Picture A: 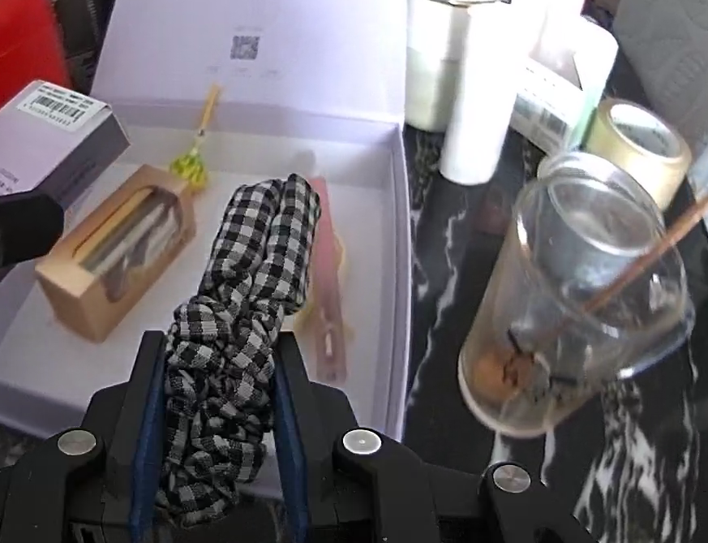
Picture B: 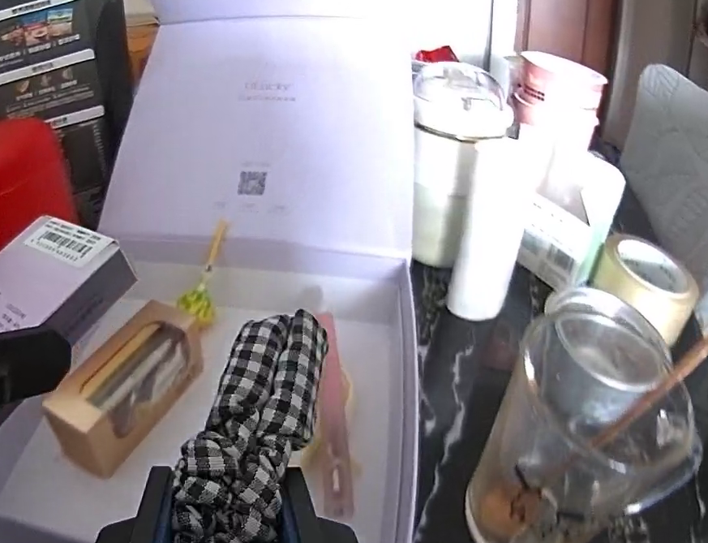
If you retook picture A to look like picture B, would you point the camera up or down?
up
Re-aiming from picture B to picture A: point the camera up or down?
down
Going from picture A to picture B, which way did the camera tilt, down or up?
up
